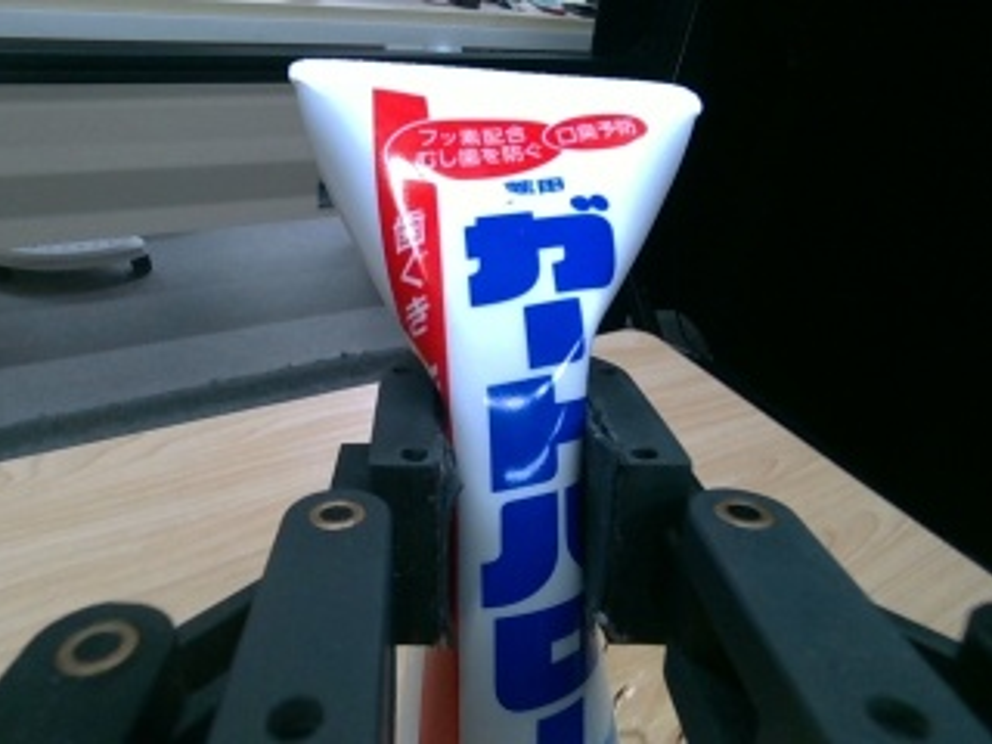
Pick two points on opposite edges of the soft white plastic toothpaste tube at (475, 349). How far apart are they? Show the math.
Real size ≈ 7.2 cm
Opposite edges: (455, 611), (497, 73)
Apparent size = sqrt((497 - 455)^2 + (611 - 73)^2) = 540 px
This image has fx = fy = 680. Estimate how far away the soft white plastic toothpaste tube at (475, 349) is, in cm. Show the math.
Distance from the camera = focal length * real size / apparent size = 680 * 7.2 / 540 = 9.1 cm
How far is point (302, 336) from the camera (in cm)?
167.6
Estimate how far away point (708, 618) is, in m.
0.07
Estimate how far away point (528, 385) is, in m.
0.09
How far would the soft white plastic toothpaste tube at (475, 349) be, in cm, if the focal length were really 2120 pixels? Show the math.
Distance from the camera = focal length * real size / apparent size = 2120 * 7.2 / 540 = 28.3 cm
